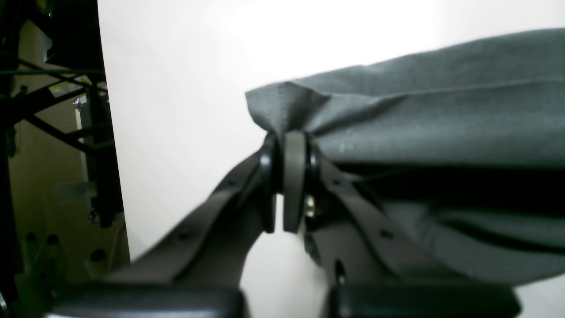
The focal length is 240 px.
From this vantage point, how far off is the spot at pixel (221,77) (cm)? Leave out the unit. 22.7
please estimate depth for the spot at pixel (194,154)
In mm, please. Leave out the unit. 244
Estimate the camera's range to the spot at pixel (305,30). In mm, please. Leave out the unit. 188
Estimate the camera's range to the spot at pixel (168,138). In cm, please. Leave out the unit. 26.0
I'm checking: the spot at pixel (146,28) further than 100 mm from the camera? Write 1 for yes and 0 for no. 1
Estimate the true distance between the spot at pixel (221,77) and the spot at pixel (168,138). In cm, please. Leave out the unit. 9.2
